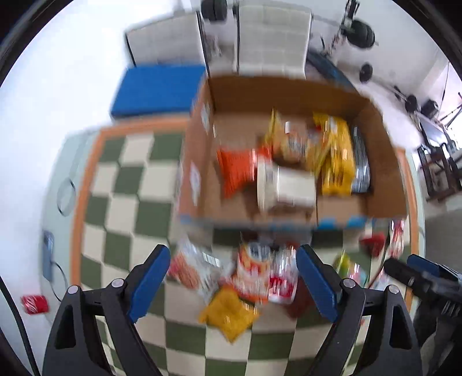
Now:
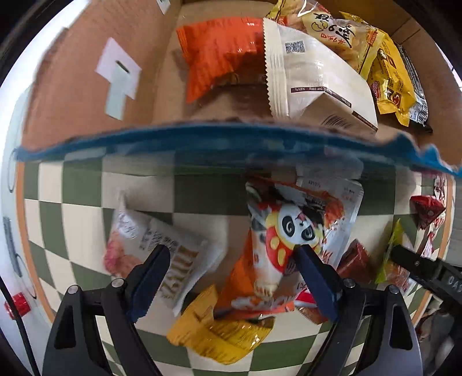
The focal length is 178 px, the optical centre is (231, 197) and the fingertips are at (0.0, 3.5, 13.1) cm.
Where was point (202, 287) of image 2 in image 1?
[221, 287]
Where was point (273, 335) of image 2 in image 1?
[263, 322]
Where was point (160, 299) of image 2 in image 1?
[202, 293]
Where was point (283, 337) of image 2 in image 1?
[270, 326]
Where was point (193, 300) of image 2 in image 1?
[217, 294]
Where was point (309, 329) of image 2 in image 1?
[288, 323]
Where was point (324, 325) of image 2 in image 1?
[300, 321]
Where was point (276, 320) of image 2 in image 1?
[264, 311]
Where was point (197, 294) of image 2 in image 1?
[219, 291]
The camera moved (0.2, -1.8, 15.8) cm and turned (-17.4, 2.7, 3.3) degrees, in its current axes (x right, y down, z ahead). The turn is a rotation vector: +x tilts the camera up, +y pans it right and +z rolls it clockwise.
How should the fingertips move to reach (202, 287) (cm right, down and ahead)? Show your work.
In image 1: (221, 287)
Lens distortion: noticeable, but triangulation still works here
With the camera's turn undone = (221, 287) rotated by (17.4, -2.7, -3.3) degrees = (217, 227)
Parallax in y = 227 - 287 = -60 px
Pixels from centre = 227 - 197 = 30 px
Depth = (focal length · move down - pixels from centre · move ahead) / parallax = (178 · (-1.8) - 30 · 15.8) / (-60) = (-320.4 - 474) / (-60) = -794.4 / (-60) = 13.2 cm
Right of the camera ≈ -2.4 cm
Down from the camera ≈ 7.5 cm
From the fingertips = (right, down, depth) - fingertips = (-2.4, 7.5, 13.2) - (0.0, 3.5, 13.1) = (-2.4, 4.0, 0.1) cm
Between the fingers? no
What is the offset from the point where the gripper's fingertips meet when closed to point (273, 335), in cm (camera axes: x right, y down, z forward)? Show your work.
In image 1: (263, 322)
Lens distortion: noticeable, but triangulation still works here
With the camera's turn undone = (263, 322) rotated by (17.4, -2.7, -3.3) degrees = (255, 252)
Parallax in y = 252 - 335 = -83 px
Pixels from centre = 252 - 197 = 55 px
Depth = (focal length · move down - pixels from centre · move ahead) / parallax = (178 · (-1.8) - 55 · 15.8) / (-83) = (-320.4 - 869) / (-83) = -1189.4 / (-83) = 14.3 cm
Right of the camera ≈ 4.5 cm
Down from the camera ≈ 14.7 cm
From the fingertips = (right, down, depth) - fingertips = (4.5, 14.7, 14.3) - (0.0, 3.5, 13.1) = (4.5, 11.2, 1.2) cm
Between the fingers? no
